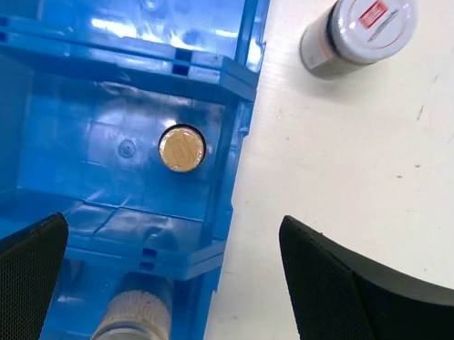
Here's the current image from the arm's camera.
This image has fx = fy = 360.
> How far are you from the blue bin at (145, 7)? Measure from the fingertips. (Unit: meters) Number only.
0.288
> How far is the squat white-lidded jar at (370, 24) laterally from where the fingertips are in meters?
0.146 right
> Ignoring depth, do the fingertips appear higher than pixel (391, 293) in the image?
yes
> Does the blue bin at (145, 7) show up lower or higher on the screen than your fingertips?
higher
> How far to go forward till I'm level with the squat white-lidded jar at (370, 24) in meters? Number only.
0.186
